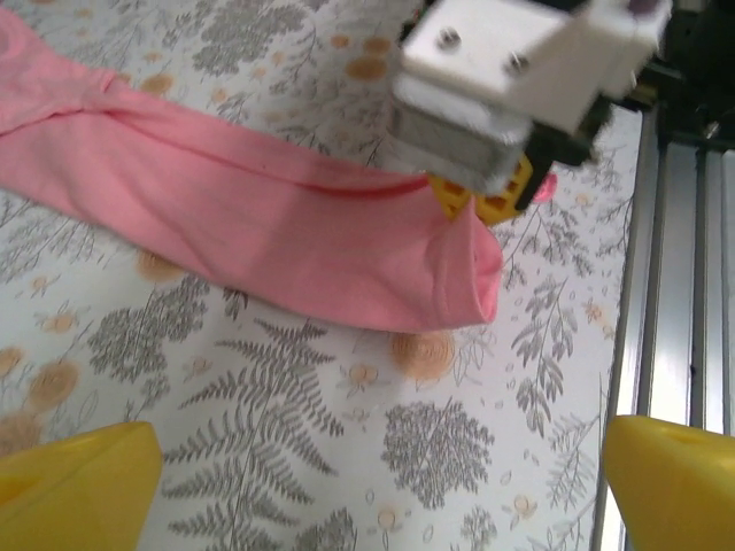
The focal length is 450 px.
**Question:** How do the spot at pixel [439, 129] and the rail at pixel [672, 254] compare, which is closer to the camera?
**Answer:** spot at pixel [439, 129]

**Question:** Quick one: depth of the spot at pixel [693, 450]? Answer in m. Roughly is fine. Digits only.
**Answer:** 0.07

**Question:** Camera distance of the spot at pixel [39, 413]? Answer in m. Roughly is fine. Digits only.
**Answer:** 0.26

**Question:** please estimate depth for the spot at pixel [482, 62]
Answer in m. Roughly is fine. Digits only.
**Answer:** 0.12

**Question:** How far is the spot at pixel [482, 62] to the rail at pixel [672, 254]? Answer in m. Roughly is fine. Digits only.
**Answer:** 0.27

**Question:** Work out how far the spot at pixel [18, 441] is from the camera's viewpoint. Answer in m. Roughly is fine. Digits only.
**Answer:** 0.26

